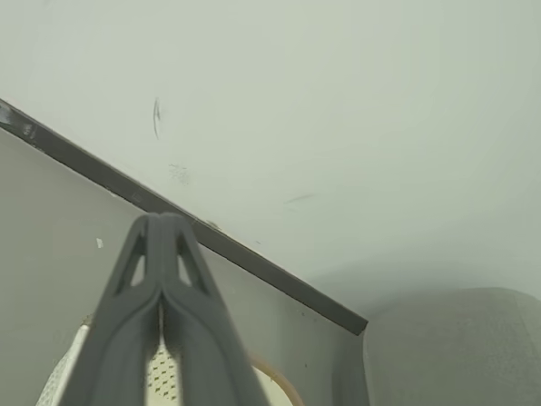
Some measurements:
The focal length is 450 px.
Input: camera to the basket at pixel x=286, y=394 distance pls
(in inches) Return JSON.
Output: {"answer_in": 20.7}
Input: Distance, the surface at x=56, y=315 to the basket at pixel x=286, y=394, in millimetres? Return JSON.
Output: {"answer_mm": 288}
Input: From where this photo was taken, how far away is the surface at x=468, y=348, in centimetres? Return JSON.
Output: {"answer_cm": 62.0}
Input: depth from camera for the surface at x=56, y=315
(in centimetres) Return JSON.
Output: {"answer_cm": 53.2}
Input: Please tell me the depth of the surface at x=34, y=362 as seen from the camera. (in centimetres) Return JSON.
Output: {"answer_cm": 48.3}
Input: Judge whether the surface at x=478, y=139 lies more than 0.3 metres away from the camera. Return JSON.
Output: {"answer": true}
